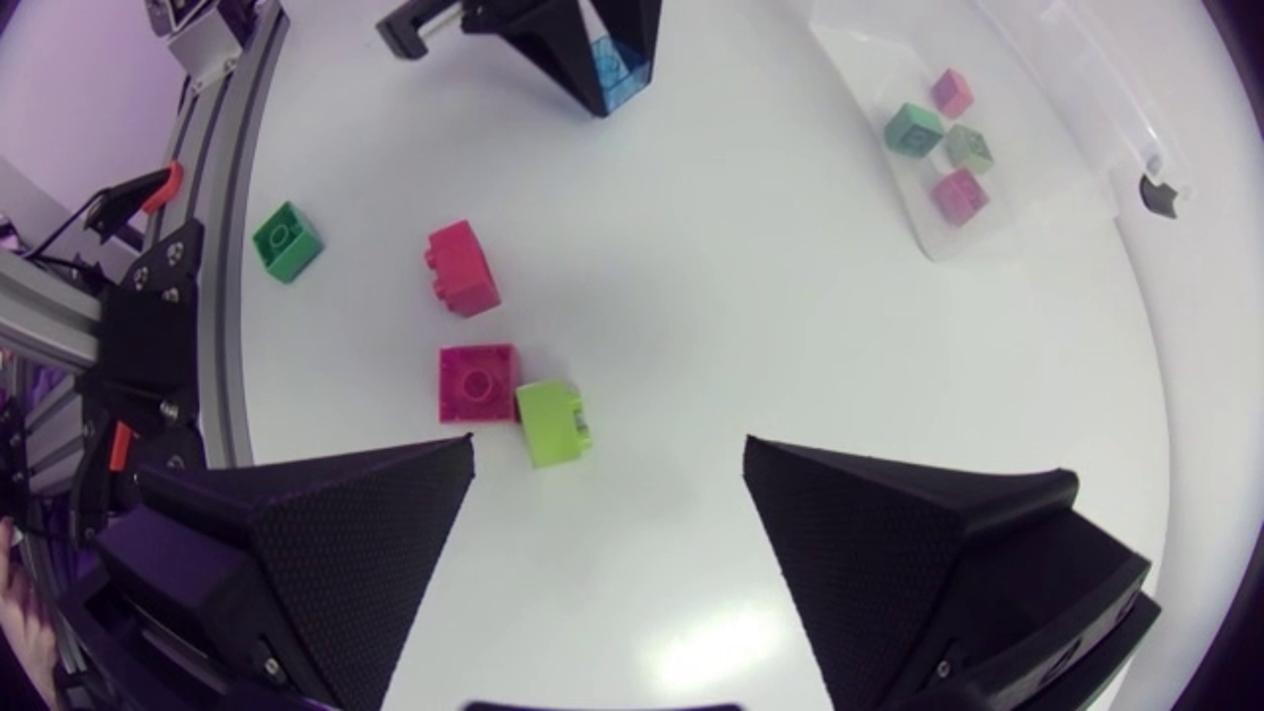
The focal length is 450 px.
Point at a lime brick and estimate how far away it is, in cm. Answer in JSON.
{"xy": [550, 419], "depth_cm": 16.5}
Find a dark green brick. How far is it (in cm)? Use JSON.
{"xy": [287, 237], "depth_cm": 19.2}
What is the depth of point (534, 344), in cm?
20.4
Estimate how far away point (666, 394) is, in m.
0.200
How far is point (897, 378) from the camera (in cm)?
20.8
